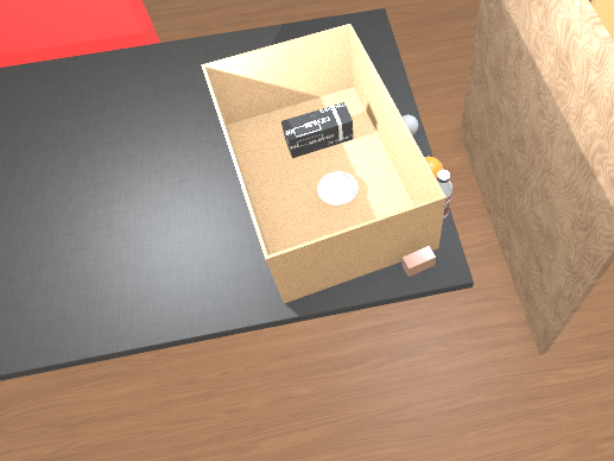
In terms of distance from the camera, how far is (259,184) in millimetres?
1515

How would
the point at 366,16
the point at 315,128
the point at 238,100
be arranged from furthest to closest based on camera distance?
the point at 366,16, the point at 238,100, the point at 315,128

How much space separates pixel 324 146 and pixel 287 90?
200mm

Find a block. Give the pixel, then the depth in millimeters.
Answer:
(418, 260), 1290 millimeters

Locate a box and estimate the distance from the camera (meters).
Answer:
[317, 130], 1.472 meters

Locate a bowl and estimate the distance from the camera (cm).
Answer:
[337,188], 147.2 cm

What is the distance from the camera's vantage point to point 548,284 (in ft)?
5.511

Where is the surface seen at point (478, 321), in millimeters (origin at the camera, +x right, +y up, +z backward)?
(624, -333, -1966)

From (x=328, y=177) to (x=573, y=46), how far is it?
2.229 ft

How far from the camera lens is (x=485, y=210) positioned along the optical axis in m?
2.205

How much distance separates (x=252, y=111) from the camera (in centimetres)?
162.6

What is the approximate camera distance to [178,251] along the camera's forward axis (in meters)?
1.442

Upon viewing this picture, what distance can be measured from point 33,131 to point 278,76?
73.3 centimetres

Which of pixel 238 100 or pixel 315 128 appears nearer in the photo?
pixel 315 128

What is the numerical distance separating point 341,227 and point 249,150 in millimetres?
365

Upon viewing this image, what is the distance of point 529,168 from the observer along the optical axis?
1675mm

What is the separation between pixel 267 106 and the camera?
1.627m

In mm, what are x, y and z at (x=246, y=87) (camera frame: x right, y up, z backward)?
(-159, 386, -1550)

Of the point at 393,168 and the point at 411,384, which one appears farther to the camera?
the point at 411,384

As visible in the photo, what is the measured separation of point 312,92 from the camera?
5.353 ft
